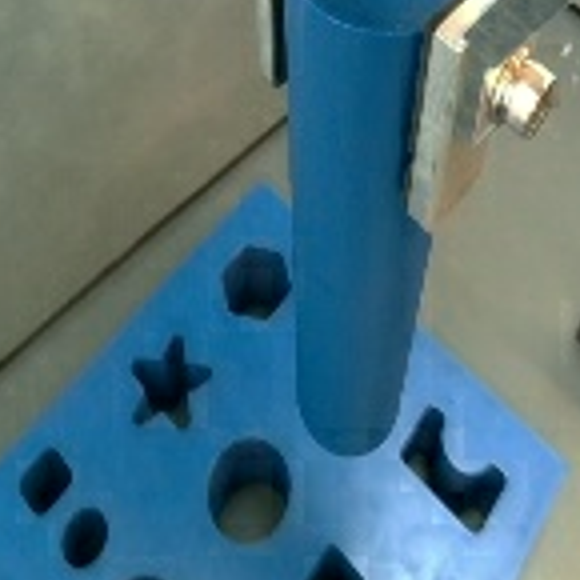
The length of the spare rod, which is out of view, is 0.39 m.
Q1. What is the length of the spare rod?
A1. The spare rod is 0.39 m long.

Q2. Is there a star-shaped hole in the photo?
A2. Yes, there is a star-shaped hole.

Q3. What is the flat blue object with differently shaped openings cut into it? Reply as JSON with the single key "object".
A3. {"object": "board with shaped holes"}

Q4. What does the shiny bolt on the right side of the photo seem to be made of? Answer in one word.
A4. Metal

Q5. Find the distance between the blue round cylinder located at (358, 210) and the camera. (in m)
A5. 0.143 m.

